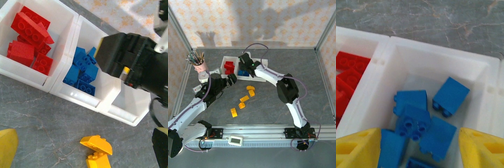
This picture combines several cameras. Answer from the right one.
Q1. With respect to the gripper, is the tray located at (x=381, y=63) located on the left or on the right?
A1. Left.

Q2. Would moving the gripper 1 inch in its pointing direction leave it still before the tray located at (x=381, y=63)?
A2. Yes.

